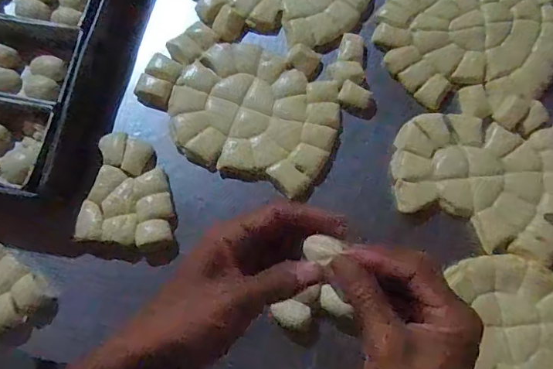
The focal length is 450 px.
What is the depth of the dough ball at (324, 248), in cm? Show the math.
Opposite edges: (302, 246), (346, 246)
Physical size ~ 3.1 cm
Apparent size = 346 - 302 = 44 px
Distance from the camera = focal length * physical size / apparent size = 450 * 3.1 / 44 = 31.7 cm
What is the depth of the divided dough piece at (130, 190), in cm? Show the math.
Opposite edges: (124, 133), (124, 246)
Physical size ~ 12.9 cm
Apparent size = 246 - 133 = 113 px
Distance from the camera = focal length * physical size / apparent size = 450 * 12.9 / 113 = 51.4 cm
